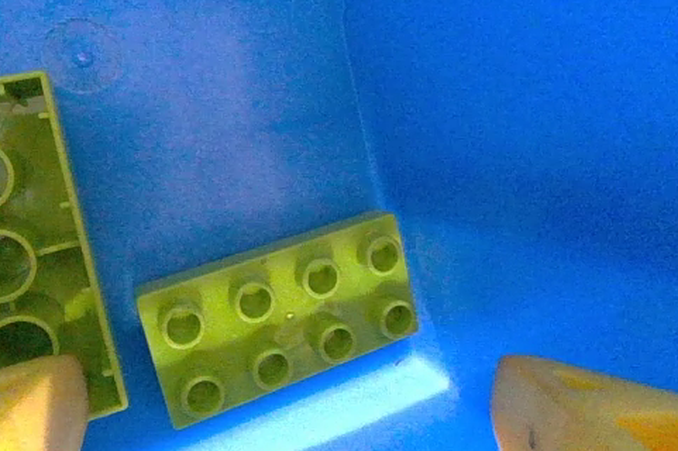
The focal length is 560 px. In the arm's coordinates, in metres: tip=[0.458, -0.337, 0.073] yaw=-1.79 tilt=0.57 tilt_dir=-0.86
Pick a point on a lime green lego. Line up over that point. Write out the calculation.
Lime green lego: pixel (255, 322)
Going straight down, the gripper lands at: (235, 333)
Gap right in the picture ≈ 0.003 m
Gap up in the picture ≈ 0.003 m
Picture right, in the arm's axes = (cos(yaw), sin(yaw)) = (cos(-1.79), sin(-1.79)) = (-0.217, -0.976)
Picture up, in the arm's axes = (-sin(yaw), cos(yaw)) = (0.976, -0.217)
Move = gap right × picture right + gap up × picture up = 0.003 × (-0.217, -0.976) + 0.003 × (0.976, -0.217) = (0.002, -0.004) m
Target = tip + move = (0.458, -0.337) + (0.002, -0.004) = (0.460, -0.341) m
Distance to move = √(0.002² + (-0.004)²) = 0.004 m
Lined up before moving (within 0.02 m)? 0.004 < 0.02, so yes
